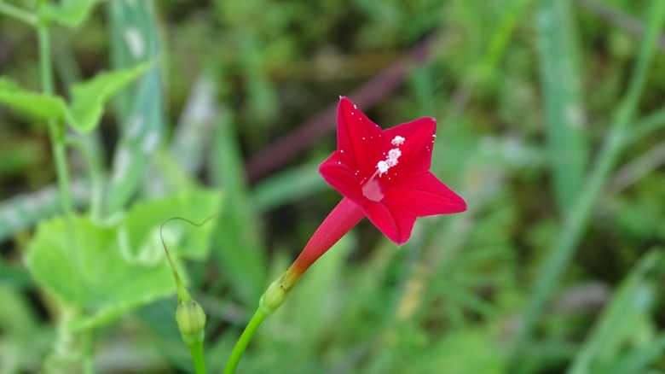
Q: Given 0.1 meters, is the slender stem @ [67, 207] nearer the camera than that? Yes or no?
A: no
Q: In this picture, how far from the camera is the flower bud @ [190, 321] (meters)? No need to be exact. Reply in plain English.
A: The estimated depth of the flower bud @ [190, 321] from the camera is 0.15 meters.
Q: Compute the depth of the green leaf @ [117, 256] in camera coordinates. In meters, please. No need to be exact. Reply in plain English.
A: In this image, the depth of the green leaf @ [117, 256] is roughly 0.21 meters.
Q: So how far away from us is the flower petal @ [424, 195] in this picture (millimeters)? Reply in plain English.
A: From where the picture was taken, the flower petal @ [424, 195] is about 165 millimeters away.
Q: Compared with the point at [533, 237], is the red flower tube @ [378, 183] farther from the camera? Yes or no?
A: no
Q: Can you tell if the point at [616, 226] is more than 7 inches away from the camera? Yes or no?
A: yes
